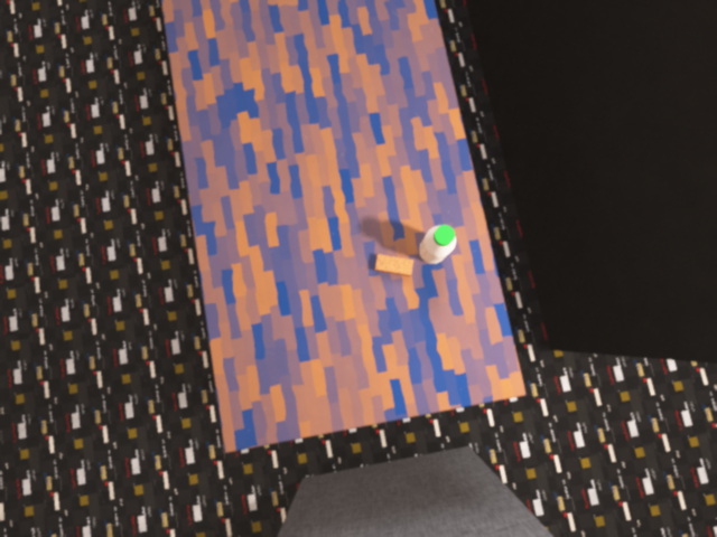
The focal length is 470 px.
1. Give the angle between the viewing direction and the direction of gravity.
8°.
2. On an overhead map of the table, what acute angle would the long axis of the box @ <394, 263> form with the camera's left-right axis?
10°.
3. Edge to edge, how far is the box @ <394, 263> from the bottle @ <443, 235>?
16 mm.
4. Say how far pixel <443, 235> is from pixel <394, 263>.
131 mm.
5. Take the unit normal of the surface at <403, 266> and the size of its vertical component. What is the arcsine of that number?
89°.
